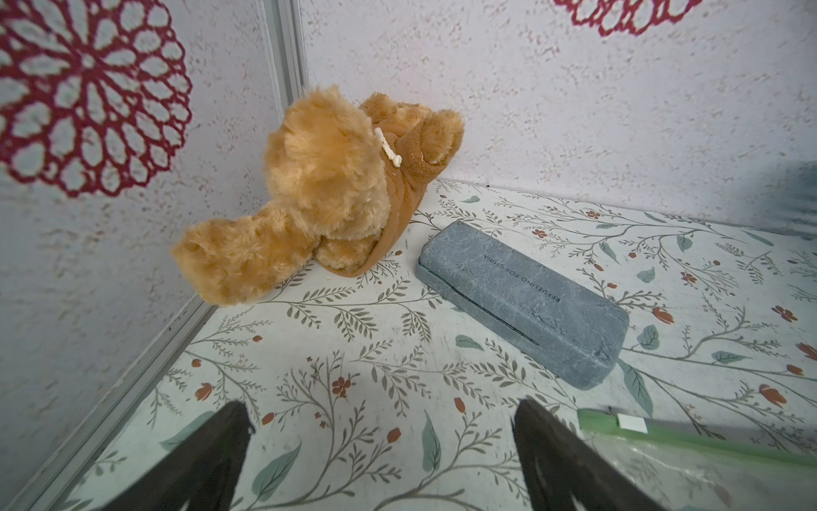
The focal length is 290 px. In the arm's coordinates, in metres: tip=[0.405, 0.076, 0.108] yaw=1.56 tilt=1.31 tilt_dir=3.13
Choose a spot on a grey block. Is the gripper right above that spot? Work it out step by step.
Grey block: pixel (563, 325)
Spot straight below the gripper: (388, 489)
Offset right in the picture ~ 0.126 m
Offset up in the picture ~ 0.083 m
Picture right, in the arm's axes = (cos(yaw), sin(yaw)) = (cos(1.56), sin(1.56)) = (0.011, 1.000)
Picture up, in the arm's axes = (-sin(yaw), cos(yaw)) = (-1.000, 0.011)
Move = offset right * picture right + offset up * picture up = 0.126 * (0.011, 1.000) + 0.083 * (-1.000, 0.011) = (-0.082, 0.127) m
Goal = tip + move = (0.405, 0.076) + (-0.082, 0.127) = (0.323, 0.203) m
Distance to move = sqrt((-0.082)**2 + 0.127**2) = 0.151 m
Lined up (within 0.02 m)? 0.151 >= 0.02, so no
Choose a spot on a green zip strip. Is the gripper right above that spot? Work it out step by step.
Green zip strip: pixel (600, 423)
Spot straight below the gripper: (388, 489)
Offset right in the picture ~ 0.142 m
Offset up in the picture ~ 0.034 m
Picture right, in the arm's axes = (cos(yaw), sin(yaw)) = (cos(1.56), sin(1.56)) = (0.011, 1.000)
Picture up, in the arm's axes = (-sin(yaw), cos(yaw)) = (-1.000, 0.011)
Move = offset right * picture right + offset up * picture up = 0.142 * (0.011, 1.000) + 0.034 * (-1.000, 0.011) = (-0.032, 0.142) m
Goal = tip + move = (0.405, 0.076) + (-0.032, 0.142) = (0.373, 0.218) m
Distance to move = sqrt((-0.032)**2 + 0.142**2) = 0.146 m
Lined up (within 0.02 m)? 0.146 >= 0.02, so no
